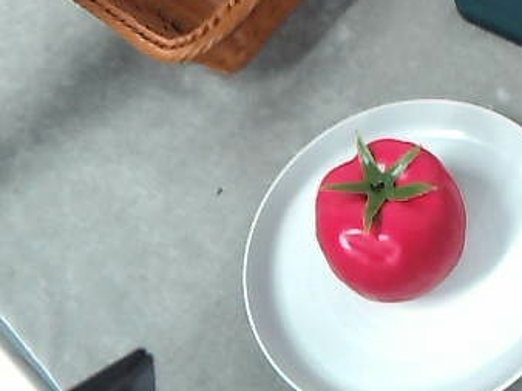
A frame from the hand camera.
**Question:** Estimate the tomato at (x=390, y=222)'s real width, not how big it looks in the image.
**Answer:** 0.075 m

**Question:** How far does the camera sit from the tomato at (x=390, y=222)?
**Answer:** 0.333 m

